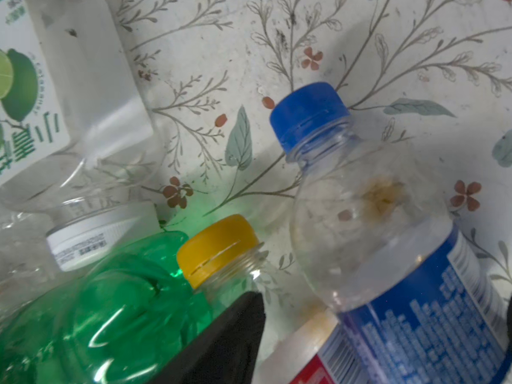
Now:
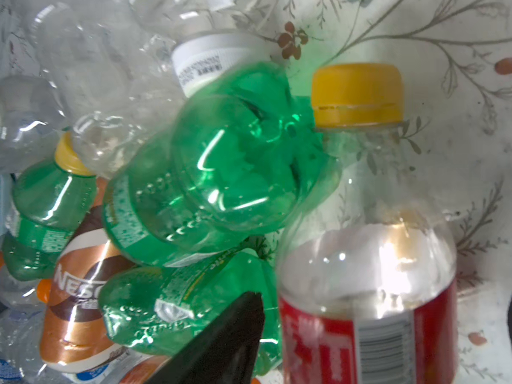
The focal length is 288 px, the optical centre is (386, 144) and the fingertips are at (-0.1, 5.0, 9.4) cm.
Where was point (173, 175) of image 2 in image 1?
[58, 351]
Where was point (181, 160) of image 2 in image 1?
[70, 338]
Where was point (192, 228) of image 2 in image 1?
out of view
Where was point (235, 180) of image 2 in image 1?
[124, 354]
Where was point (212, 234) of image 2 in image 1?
out of view
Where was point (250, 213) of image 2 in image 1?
[133, 383]
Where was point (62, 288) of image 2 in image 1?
out of view
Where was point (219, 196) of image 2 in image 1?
[105, 372]
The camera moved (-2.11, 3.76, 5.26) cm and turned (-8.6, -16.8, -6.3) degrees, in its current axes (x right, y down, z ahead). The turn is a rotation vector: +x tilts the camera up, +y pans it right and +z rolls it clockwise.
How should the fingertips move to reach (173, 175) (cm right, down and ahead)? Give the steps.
Match in image 1: (58, 351)
Lens distortion: small, but non-square pixels can throw off triangulation
Estimated depth ≈ 10.2 cm
Right of the camera = (x − centre x) × depth / focal length = (173 − 386) × 10.2 / 288 = -7.5 cm
Down from the camera = (y − centre y) × depth / focal length = (175 − 144) × 10.2 / 288 = 1.1 cm
Offset = (right, down, depth) − fingertips = (-7.5, 1.1, 10.2) − (-0.1, 5.0, 9.4) = (-7.4, -3.9, 0.8) cm
Would the fingertips close on that exact spot? no
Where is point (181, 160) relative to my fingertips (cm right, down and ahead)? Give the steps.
Match in image 1: (70, 338)
Lens distortion: small, but non-square pixels can throw off triangulation
Estimated depth ≈ 9.7 cm
Right of the camera = (x − centre x) × depth / focal length = (181 − 386) × 9.7 / 288 = -6.9 cm
Down from the camera = (y − centre y) × depth / focal length = (160 − 144) × 9.7 / 288 = 0.5 cm
Offset = (right, down, depth) − fingertips = (-6.9, 0.5, 9.7) − (-0.1, 5.0, 9.4) = (-6.8, -4.5, 0.3) cm
Would the fingertips close on that exact spot? no
